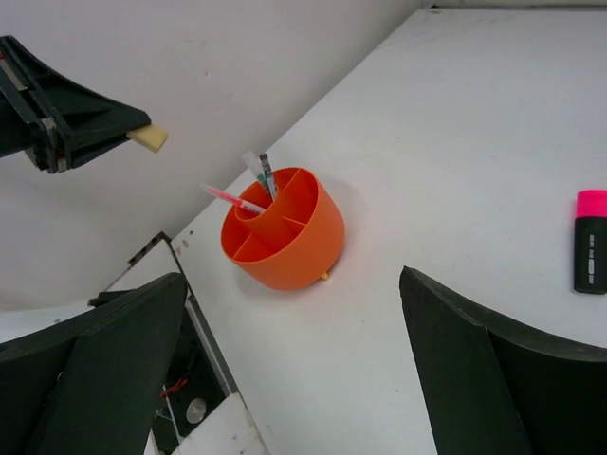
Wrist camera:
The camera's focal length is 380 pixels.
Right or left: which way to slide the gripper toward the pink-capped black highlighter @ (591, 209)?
right
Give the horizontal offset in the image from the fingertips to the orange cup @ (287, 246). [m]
0.013 m to the left
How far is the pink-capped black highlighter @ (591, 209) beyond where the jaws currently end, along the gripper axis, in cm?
15.5 cm
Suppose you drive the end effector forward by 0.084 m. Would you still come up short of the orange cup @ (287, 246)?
yes
